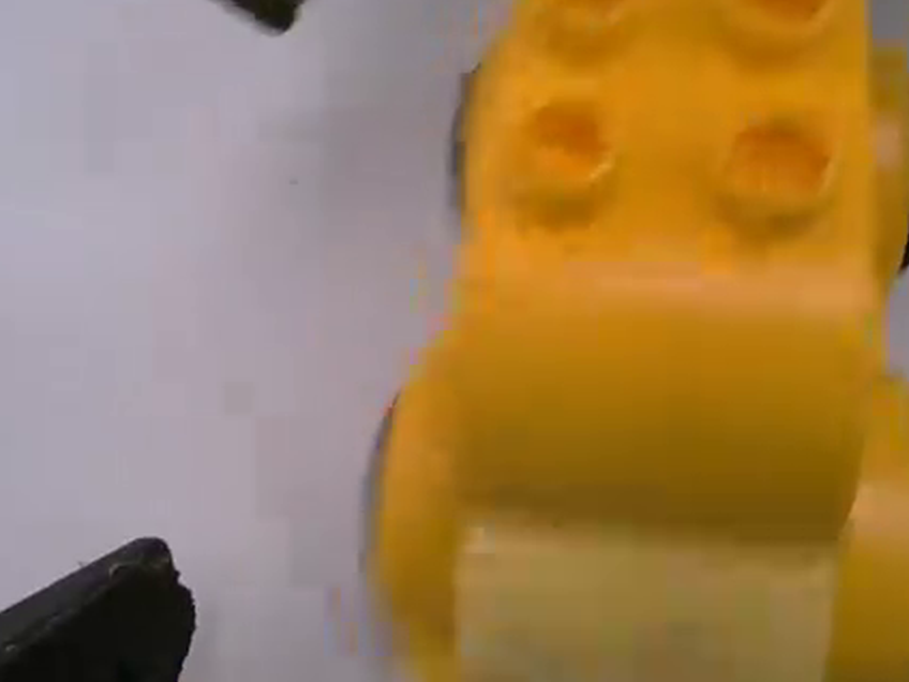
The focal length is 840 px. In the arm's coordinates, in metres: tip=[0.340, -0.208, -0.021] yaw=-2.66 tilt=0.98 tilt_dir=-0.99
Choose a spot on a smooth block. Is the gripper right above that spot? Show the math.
Smooth block: at (661, 408)
Going straight down, the gripper lands at: (586, 590)
Error right in the image ≈ 0.011 m
Error up in the image ≈ 0.008 m
Image right, in the arm's axes = (cos(yaw), sin(yaw)) = (cos(-2.66), sin(-2.66)) = (-0.886, -0.463)
Image up, in the arm's axes = (-sin(yaw), cos(yaw)) = (0.463, -0.886)
Move = error right × image right + error up × image up = 0.011 × (-0.886, -0.463) + 0.008 × (0.463, -0.886) = (-0.006, -0.012) m
Target = tip + move = (0.340, -0.208) + (-0.006, -0.012) = (0.334, -0.220) m
Distance to move = √((-0.006)² + (-0.012)²) = 0.013 m
Lined up (within 0.02 m)? 0.013 < 0.02, so yes
